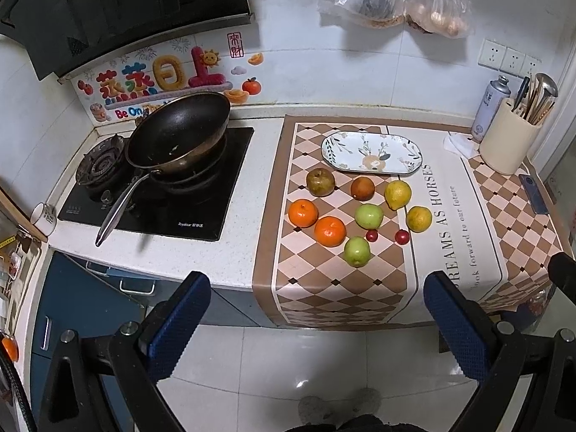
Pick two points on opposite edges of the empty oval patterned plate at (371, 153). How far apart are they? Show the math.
Physical size ≈ 28.3 cm
Opposite edges: (320, 148), (422, 157)
Size in the image = √((422 - 320)² + (157 - 148)²) = 102 px
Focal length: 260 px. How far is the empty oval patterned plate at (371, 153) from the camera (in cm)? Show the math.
Depth = focal length · physical size / size in the image = 260 · 28.3 / 102 = 72.1 cm
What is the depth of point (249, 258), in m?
0.521
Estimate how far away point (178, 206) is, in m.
0.600
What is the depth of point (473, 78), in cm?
66.1
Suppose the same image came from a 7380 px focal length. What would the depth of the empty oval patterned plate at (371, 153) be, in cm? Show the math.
Depth = focal length · physical size / size in the image = 7380 · 28.3 / 102 = 2047.6 cm
